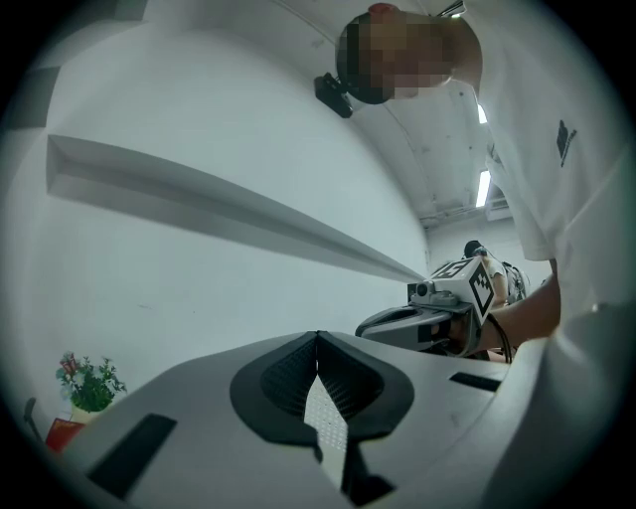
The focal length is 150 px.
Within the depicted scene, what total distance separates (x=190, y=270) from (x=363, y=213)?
1.099 metres

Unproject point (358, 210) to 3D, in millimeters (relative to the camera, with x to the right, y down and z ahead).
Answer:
(282, -323, 1050)

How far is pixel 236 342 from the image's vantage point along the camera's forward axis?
0.490 m

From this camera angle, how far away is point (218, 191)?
0.478m

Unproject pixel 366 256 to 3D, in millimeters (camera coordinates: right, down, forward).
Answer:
(417, 22, 1304)

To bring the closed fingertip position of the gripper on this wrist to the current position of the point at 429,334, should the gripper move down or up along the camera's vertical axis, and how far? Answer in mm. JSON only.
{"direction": "down", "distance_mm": 43}

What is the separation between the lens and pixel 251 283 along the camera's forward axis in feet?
1.919

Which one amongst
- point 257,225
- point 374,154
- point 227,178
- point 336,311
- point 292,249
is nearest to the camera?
point 227,178

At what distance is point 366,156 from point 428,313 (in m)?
1.839

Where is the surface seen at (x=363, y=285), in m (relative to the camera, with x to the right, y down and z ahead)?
(0.356, 0.255, 1.181)

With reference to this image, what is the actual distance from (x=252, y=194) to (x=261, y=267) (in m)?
0.307

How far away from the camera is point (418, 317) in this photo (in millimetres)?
161

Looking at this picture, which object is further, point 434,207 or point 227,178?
point 434,207

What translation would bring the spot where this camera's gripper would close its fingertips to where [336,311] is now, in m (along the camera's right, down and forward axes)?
(0.098, 0.306, 0.794)

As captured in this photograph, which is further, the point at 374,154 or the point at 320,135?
the point at 374,154

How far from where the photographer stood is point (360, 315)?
108.4cm

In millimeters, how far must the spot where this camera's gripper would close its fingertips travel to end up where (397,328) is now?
105

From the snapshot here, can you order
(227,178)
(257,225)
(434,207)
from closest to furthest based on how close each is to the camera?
1. (227,178)
2. (257,225)
3. (434,207)

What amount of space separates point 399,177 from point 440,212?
185.9 centimetres

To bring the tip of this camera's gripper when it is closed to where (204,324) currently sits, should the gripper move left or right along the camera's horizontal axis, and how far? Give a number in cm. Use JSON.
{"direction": "left", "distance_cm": 41.9}

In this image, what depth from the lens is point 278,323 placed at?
2.072 ft

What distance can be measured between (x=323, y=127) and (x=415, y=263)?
2.290 meters

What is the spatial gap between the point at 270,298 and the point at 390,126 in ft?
8.105

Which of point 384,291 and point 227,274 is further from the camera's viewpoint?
point 384,291

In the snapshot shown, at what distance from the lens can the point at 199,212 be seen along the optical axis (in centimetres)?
48.0

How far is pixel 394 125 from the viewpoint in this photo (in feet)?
5.090

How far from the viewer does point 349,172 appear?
3.565 feet
